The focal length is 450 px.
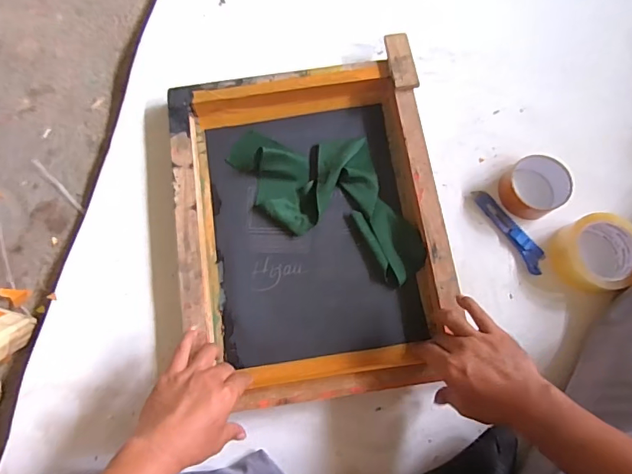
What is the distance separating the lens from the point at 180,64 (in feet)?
2.27

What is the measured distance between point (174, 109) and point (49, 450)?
47.7 cm

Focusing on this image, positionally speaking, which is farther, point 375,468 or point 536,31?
point 536,31

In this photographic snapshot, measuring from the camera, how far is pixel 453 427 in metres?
0.58

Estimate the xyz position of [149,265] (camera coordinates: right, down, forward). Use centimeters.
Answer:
(-23.7, 4.1, 63.6)

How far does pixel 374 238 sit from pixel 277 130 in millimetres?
222

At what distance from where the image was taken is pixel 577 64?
696 mm

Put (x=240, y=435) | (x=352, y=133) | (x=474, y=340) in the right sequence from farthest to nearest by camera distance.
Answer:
(x=352, y=133) → (x=240, y=435) → (x=474, y=340)

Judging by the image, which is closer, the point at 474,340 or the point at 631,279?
the point at 474,340

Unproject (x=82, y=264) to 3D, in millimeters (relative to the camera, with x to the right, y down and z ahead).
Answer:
(-329, 39, 632)

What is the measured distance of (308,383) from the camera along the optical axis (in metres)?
0.57

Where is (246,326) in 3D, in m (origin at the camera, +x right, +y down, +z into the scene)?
(-0.096, 0.122, 0.613)

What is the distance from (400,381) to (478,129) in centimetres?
38.8

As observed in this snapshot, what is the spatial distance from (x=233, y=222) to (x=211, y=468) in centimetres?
32.1

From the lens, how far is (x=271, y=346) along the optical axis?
0.61 metres

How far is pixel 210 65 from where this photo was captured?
69.7cm

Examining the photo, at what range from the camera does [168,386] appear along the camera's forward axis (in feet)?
1.58

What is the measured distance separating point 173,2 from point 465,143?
20.02 inches

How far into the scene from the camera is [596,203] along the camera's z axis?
0.64m

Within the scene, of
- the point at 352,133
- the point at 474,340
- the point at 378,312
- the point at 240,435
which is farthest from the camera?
the point at 352,133

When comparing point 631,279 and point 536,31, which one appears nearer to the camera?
point 631,279

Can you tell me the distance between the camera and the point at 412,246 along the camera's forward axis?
620 millimetres

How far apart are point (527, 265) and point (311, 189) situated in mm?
316
